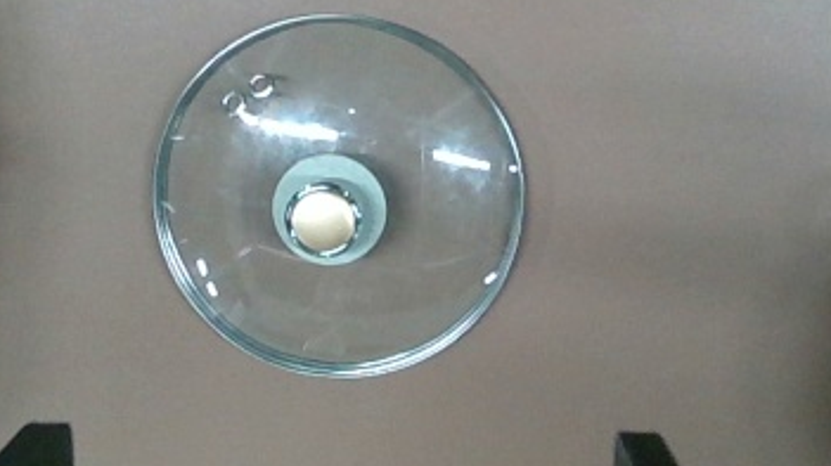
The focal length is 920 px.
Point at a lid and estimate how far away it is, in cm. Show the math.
Location: (339, 166)
Edge pixels: (155, 195), (522, 195)
Apparent span = 522 − 155 = 367 px
True span ≈ 23.9 cm
Distance from the camera = focal length × true span / apparent span = 920 × 23.9 / 367 = 59.9 cm
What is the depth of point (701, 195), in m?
0.589
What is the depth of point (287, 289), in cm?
60.7
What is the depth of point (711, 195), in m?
0.589
